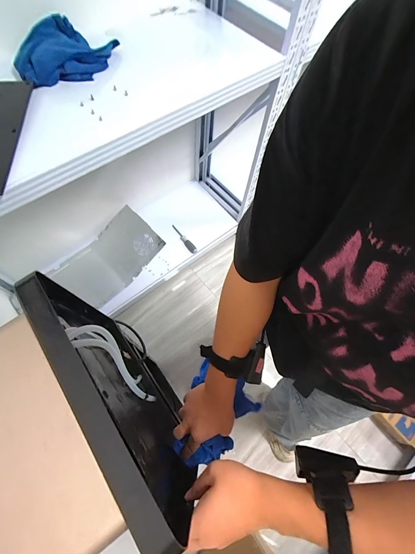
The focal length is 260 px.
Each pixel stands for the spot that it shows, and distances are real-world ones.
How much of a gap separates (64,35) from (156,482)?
0.992 m

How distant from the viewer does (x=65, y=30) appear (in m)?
0.655

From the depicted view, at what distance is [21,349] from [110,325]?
0.913ft

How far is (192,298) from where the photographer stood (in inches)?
54.71

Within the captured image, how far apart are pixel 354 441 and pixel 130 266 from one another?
51.47 inches

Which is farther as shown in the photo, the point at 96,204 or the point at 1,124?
the point at 96,204

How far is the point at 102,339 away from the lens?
381 millimetres

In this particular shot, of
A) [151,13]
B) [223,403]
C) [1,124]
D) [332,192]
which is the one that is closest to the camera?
[332,192]

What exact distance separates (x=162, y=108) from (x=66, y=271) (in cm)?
84.6

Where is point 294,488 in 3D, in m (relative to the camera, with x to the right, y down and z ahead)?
(0.095, 0.231, 0.281)

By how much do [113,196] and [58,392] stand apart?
45.49 inches

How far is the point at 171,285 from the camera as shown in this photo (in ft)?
4.534

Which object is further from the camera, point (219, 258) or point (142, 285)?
point (219, 258)

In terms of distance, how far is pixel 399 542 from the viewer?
219 millimetres

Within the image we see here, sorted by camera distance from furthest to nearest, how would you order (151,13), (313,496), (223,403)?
(151,13) → (223,403) → (313,496)

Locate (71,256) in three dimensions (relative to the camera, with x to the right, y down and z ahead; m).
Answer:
(-0.675, -0.100, 1.274)

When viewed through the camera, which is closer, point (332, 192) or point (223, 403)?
point (332, 192)

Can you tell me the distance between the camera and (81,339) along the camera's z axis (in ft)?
1.166

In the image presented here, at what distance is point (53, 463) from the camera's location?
23.6 centimetres

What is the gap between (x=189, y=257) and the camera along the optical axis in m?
1.342

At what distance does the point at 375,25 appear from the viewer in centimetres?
15.8

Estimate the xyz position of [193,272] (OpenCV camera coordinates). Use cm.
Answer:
(-7.8, -2.7, 142.9)

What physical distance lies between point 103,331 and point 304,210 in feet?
1.055
